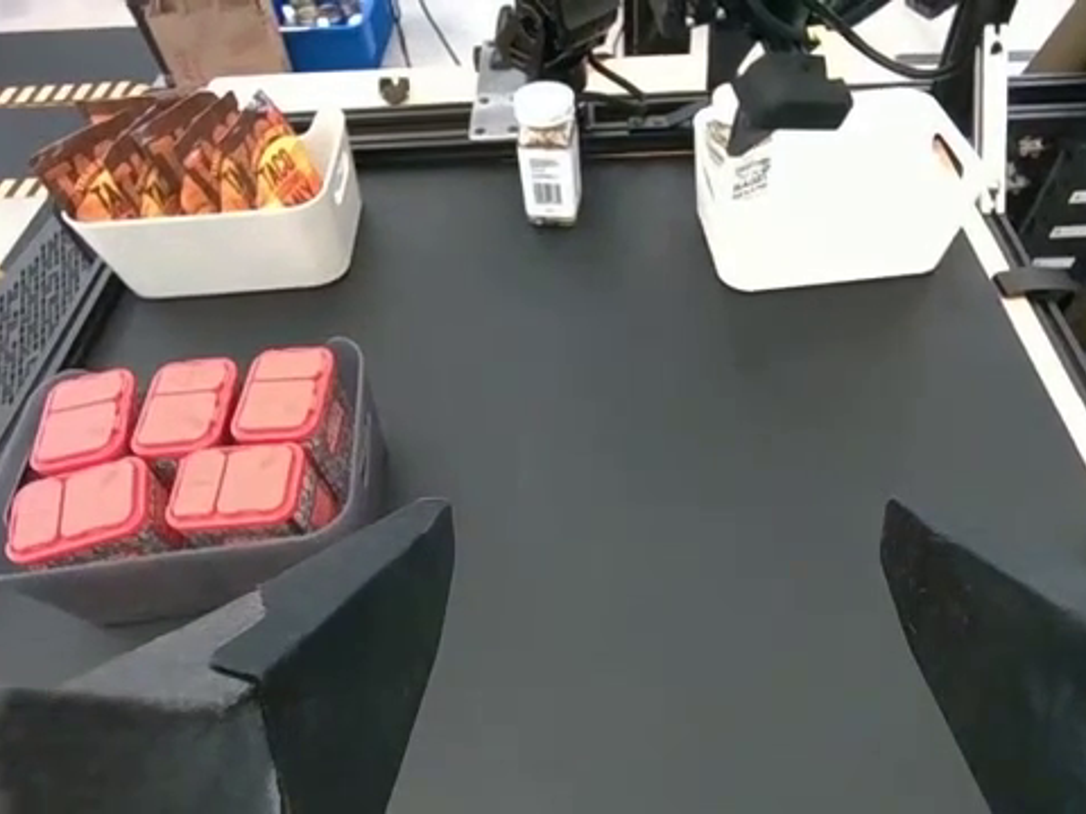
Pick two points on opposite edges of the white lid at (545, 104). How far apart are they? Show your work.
Physical size ≈ 4.5 cm
Opposite edges: (514, 104), (573, 104)
Apparent size = 573 − 514 = 59 px
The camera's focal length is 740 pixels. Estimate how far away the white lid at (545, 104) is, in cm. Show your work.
Distance from the camera = focal length × physical size ÷ apparent size = 740 × 4.5 ÷ 59 = 56.4 cm
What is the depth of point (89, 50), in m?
2.77
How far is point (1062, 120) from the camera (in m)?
0.70
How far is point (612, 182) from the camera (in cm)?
66.8
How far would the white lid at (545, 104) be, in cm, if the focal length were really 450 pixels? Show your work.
Distance from the camera = focal length × physical size ÷ apparent size = 450 × 4.5 ÷ 59 = 34.3 cm
